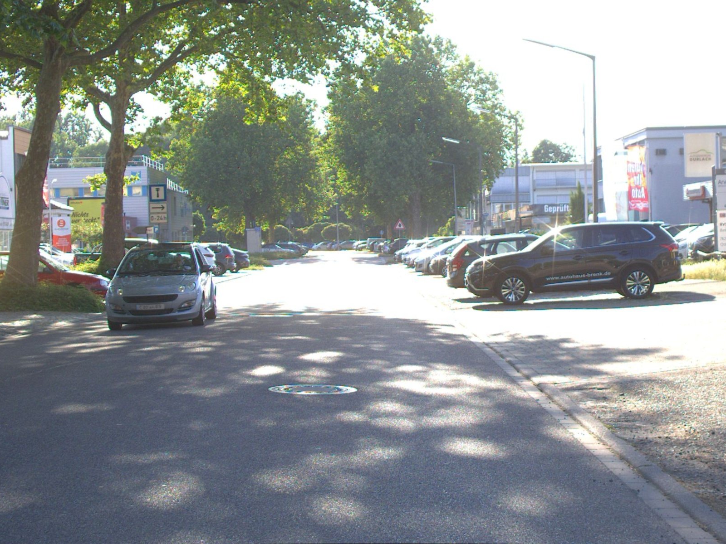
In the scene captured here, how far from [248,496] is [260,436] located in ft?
9.09

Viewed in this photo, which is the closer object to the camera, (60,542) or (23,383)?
(60,542)

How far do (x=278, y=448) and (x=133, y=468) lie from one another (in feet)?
4.18

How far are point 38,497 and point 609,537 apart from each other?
3388mm

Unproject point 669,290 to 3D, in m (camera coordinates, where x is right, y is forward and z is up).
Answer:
(6.52, 32.94, -0.39)

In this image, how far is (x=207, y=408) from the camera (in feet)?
45.0

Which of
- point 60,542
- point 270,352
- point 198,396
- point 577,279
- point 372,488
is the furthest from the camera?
point 577,279

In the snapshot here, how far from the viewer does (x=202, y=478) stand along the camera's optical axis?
10032 mm

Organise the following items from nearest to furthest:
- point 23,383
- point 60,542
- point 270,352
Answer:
point 60,542
point 23,383
point 270,352

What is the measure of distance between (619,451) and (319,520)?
11.4 feet

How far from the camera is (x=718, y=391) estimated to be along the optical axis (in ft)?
47.1

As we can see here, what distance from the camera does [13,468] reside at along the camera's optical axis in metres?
10.6

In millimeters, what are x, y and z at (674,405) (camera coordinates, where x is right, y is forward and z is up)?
(2722, 13577, -1167)

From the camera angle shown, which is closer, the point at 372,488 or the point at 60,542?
the point at 60,542

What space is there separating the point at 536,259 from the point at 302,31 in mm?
11574

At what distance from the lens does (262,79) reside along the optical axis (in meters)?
52.1

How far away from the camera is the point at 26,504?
9039 mm

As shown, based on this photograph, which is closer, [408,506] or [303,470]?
[408,506]

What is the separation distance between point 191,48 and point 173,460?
4263 cm

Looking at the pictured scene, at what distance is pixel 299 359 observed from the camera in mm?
18939

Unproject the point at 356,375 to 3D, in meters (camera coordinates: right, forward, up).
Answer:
(-0.07, 16.98, -1.13)

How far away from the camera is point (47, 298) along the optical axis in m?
35.9

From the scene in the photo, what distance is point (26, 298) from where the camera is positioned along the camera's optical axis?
35.9m
